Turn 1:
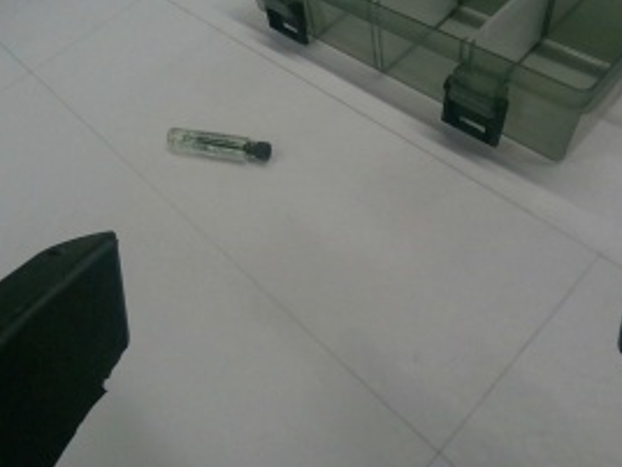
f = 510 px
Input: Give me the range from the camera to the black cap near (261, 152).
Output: Around 22.9 cm.
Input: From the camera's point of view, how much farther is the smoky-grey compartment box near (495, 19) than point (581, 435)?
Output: Around 3.9 cm.
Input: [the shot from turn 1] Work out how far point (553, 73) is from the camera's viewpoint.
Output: Around 22.9 cm.
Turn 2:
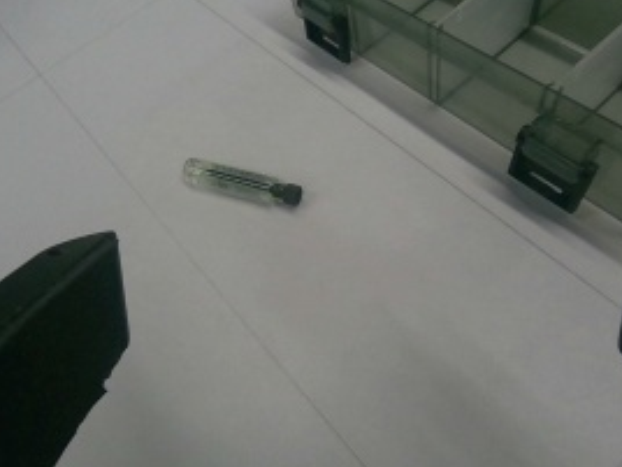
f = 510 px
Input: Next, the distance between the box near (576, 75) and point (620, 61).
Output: Around 3.9 cm.
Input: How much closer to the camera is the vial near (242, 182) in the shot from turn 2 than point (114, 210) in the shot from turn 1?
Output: 3.3 cm.
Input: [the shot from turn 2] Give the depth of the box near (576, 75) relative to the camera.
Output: Around 15.5 cm.
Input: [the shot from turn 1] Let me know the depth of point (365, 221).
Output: Around 20.8 cm.
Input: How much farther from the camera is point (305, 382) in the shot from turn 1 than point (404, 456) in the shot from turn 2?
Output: 2.8 cm.
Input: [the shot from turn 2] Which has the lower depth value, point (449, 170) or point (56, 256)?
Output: Point (56, 256).
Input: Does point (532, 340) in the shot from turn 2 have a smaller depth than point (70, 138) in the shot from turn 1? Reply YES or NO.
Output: YES.
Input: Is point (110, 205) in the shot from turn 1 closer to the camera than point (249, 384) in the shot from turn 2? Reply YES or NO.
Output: NO.
